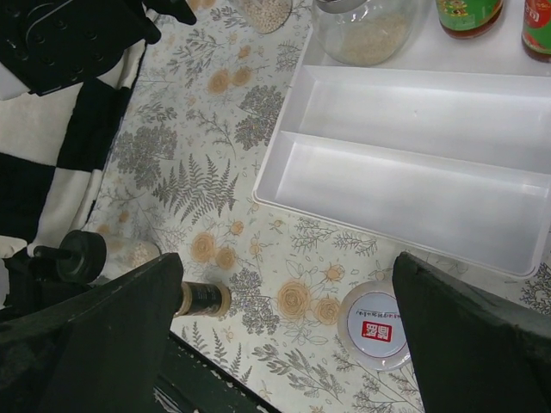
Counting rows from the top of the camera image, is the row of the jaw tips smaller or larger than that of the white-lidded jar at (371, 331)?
smaller
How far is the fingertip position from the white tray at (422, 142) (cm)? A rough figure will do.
~27 cm
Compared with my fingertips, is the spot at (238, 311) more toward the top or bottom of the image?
bottom
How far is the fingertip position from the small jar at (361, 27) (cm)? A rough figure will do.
~29 cm
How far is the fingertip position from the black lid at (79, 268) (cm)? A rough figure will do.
~36 cm
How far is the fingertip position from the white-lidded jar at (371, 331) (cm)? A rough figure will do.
~14 cm
